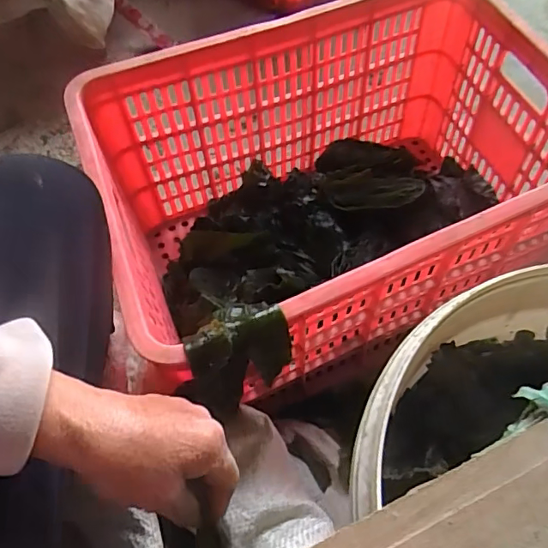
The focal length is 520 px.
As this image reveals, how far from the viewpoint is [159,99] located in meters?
0.631

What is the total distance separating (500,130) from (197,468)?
600mm

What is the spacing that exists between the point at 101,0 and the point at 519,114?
2.367 ft

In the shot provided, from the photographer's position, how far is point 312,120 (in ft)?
2.509

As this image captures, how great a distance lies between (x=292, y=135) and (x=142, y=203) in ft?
0.796

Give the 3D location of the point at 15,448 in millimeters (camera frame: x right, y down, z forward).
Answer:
(-127, 85, 269)

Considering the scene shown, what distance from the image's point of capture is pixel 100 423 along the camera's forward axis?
0.290 m

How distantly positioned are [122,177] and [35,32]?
0.409 metres

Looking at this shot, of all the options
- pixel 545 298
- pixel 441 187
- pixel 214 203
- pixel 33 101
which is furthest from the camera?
pixel 33 101

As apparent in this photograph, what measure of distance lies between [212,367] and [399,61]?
1.802 ft

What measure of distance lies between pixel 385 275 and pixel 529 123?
33.9 cm

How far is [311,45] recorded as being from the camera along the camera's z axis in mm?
652

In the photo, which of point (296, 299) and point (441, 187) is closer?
point (296, 299)

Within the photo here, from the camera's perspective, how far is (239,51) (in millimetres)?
619

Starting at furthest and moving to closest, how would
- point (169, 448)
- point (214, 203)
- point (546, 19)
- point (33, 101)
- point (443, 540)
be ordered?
point (546, 19)
point (33, 101)
point (214, 203)
point (169, 448)
point (443, 540)

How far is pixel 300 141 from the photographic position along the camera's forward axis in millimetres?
791

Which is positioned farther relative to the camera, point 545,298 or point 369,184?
point 369,184

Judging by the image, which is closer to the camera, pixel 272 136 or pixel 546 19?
pixel 272 136

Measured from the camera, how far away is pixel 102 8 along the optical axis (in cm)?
91.4

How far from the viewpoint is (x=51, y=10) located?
0.898 metres

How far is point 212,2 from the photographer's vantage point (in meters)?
1.172

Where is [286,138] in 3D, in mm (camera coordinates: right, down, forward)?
(19, -202, 774)

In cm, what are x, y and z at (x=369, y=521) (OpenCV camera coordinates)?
(4.5, 11.6, 25.0)
